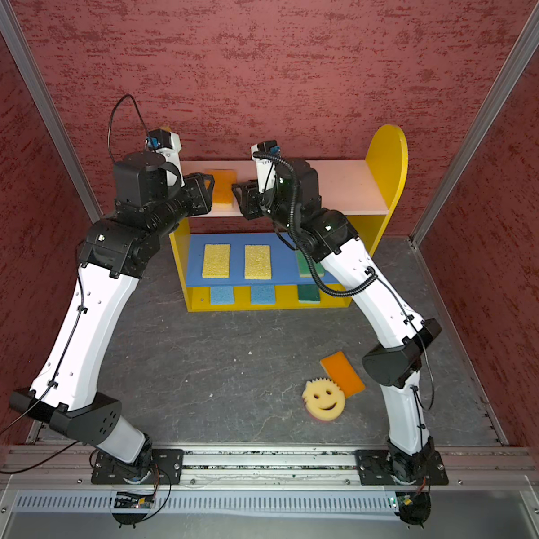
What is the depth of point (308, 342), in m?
0.967
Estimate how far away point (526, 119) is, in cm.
79.5
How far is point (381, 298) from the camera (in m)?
0.517
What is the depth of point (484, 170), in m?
0.937
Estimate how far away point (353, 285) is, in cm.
54.9
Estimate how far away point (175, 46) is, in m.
0.779
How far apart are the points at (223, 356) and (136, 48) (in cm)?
82.5
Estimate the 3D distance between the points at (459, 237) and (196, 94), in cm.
90.9
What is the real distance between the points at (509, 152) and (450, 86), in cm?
23.2
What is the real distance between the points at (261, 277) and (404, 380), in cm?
46.6
